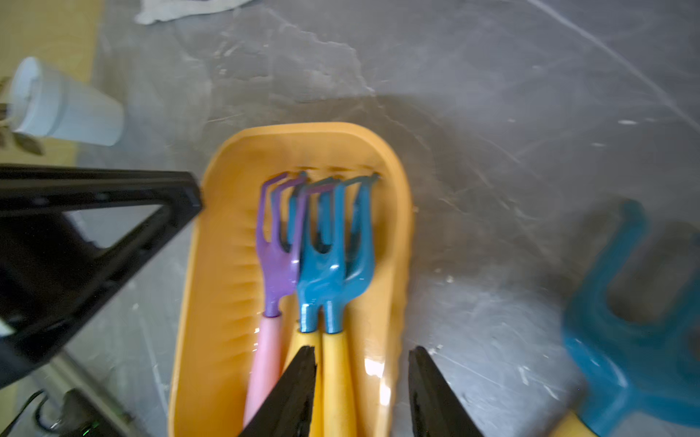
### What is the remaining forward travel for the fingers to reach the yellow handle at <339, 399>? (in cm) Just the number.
4.1

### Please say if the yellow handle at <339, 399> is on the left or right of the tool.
left

